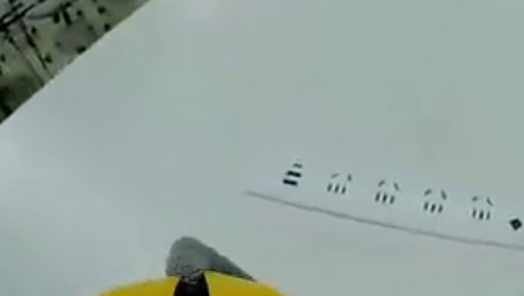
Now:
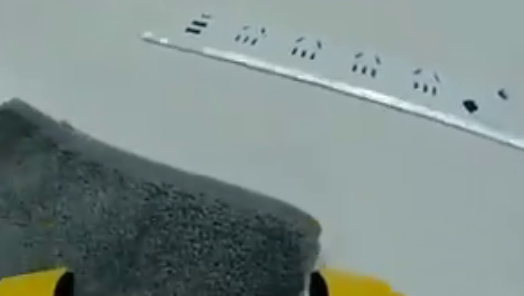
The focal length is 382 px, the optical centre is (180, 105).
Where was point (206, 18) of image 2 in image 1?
[298, 168]
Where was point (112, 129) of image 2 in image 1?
hidden
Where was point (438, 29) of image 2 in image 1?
[491, 145]
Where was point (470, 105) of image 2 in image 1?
[516, 223]
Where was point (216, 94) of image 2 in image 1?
[322, 249]
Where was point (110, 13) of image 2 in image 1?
[209, 163]
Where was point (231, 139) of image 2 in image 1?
[339, 290]
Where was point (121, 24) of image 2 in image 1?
[223, 177]
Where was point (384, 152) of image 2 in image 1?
[451, 282]
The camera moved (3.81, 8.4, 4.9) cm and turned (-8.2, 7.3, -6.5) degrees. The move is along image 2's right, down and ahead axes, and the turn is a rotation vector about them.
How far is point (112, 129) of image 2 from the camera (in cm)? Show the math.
In image 1: hidden, so can't triangulate
Estimated depth ≈ 22.0 cm
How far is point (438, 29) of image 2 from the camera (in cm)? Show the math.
In image 1: (491, 145)
Lens distortion: too large to triangulate
Estimated depth ≈ 24.0 cm
